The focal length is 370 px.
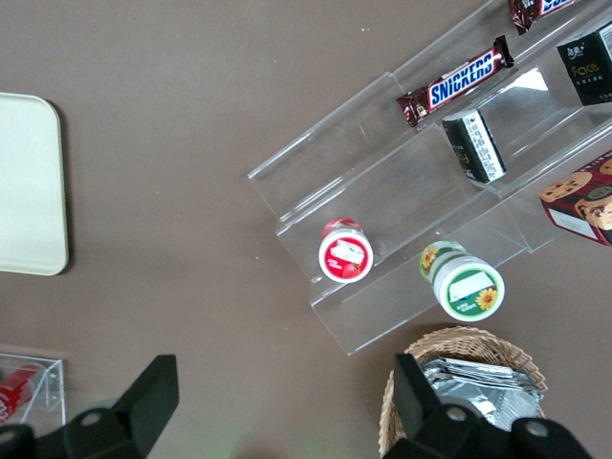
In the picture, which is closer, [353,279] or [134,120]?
[353,279]

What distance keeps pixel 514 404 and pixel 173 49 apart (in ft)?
2.234

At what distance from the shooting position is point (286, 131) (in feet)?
1.685

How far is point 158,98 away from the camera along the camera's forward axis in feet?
1.677

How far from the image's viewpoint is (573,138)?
0.471m

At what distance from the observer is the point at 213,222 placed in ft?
1.799

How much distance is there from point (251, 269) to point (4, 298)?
41.2 cm

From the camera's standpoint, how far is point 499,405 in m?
0.510

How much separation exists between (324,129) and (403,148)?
112mm

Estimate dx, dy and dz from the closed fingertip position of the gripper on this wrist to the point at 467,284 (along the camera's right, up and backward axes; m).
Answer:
(0.141, 0.008, -0.154)

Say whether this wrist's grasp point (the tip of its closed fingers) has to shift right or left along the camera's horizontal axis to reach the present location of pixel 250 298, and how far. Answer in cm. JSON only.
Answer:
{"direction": "left", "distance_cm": 8.4}

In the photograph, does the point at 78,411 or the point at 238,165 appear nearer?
the point at 238,165

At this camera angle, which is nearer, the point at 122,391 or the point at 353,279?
the point at 353,279

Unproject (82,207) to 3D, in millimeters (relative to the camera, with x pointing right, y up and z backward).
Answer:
(-344, 33, -552)

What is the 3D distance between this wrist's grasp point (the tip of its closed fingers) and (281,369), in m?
0.479

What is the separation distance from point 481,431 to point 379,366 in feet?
1.738

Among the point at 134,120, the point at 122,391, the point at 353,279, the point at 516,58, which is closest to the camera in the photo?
the point at 353,279

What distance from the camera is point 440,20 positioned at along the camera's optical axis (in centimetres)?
47.3

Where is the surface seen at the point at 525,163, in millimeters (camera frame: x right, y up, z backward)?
(281, 88, -479)

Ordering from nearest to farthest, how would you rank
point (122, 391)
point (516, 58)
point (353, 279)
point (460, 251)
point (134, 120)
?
1. point (460, 251)
2. point (353, 279)
3. point (516, 58)
4. point (134, 120)
5. point (122, 391)

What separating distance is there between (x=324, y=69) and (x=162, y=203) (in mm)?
301

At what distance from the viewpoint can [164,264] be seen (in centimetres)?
56.7

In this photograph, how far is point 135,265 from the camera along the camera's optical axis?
1.868 ft

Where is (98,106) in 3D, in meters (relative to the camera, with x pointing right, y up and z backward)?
(-0.301, 0.175, -0.517)

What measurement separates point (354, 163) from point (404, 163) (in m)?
0.071

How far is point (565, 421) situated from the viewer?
0.596m

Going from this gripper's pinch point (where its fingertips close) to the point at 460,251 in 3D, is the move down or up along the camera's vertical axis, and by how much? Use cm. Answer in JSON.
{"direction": "up", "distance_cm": 3.3}
